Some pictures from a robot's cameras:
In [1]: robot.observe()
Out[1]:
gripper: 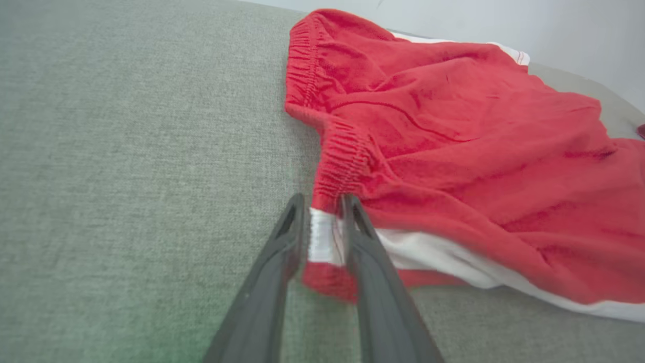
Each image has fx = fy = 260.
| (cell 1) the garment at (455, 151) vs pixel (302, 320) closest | pixel (302, 320) |
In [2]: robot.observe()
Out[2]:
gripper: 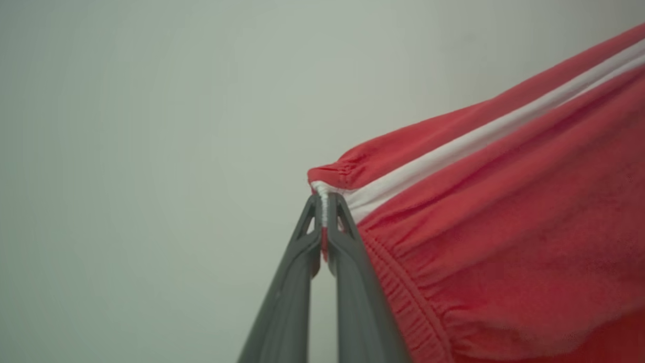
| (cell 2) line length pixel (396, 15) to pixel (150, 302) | 28.6in |
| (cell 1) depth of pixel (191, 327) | 3.5in |
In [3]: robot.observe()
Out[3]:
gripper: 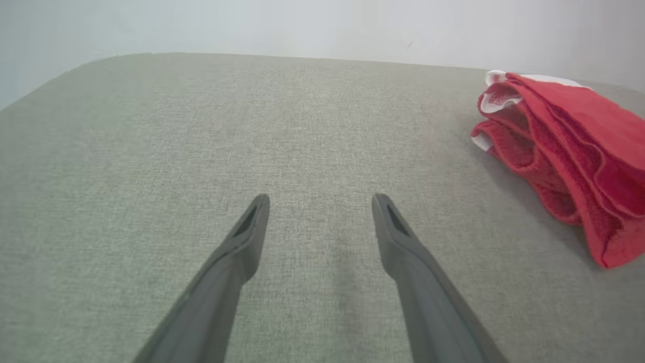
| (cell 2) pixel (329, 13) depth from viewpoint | 19.4in |
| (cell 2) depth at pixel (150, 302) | 17.3in |
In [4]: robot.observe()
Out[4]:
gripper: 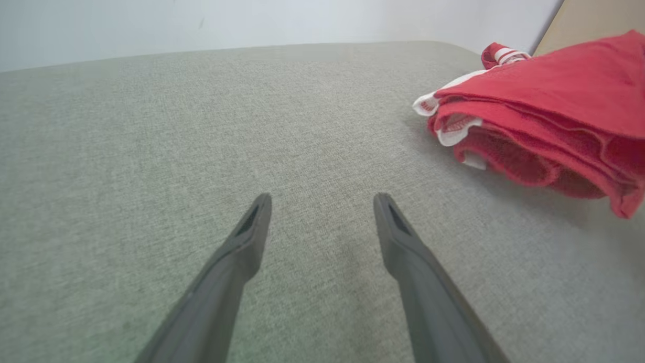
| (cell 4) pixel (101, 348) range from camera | 3.2in |
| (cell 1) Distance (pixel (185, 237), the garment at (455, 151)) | 5.6in |
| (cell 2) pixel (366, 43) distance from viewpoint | 20.1in |
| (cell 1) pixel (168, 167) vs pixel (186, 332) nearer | pixel (186, 332) |
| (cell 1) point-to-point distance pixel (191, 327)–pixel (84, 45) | 8.0in |
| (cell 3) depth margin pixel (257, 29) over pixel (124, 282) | 15.8in |
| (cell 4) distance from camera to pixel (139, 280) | 3.9in |
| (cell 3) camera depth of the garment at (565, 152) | 6.4in |
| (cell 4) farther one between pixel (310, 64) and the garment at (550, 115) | pixel (310, 64) |
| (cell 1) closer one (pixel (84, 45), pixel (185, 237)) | pixel (185, 237) |
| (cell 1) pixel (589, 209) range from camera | 6.1in |
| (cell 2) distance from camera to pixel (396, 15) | 20.3in |
